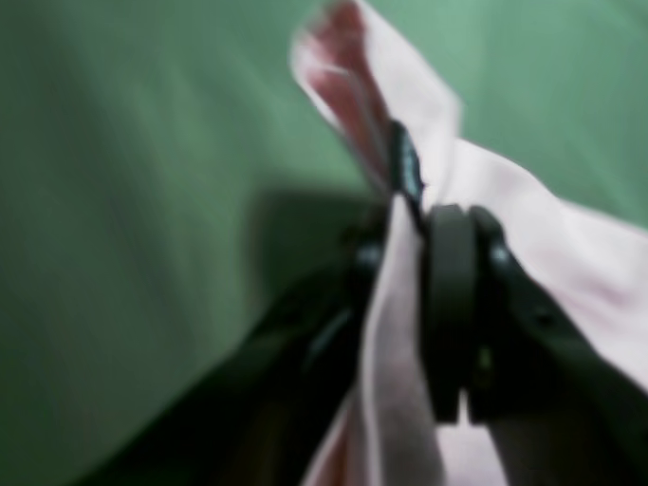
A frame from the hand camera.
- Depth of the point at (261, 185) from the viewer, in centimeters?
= 21.3
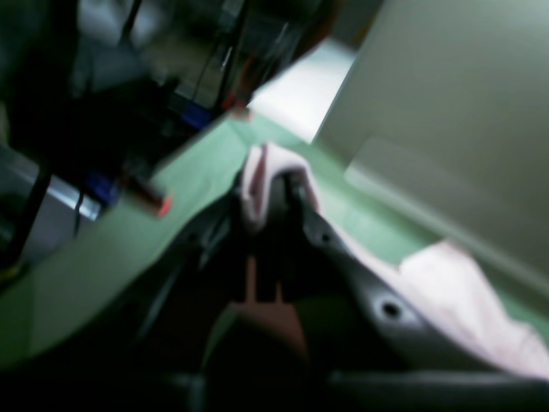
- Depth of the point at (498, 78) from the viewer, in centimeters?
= 56.3
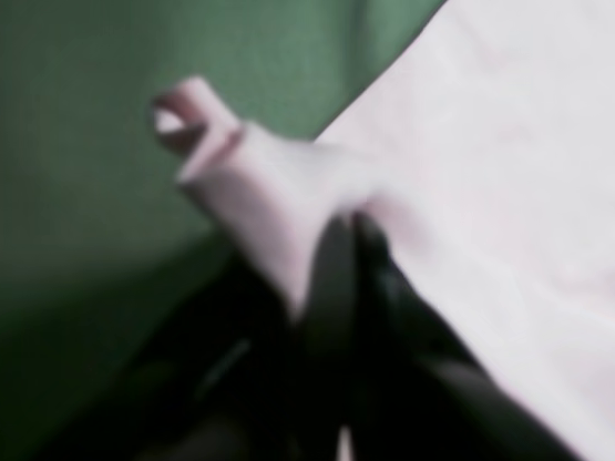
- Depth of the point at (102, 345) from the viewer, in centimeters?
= 17.8
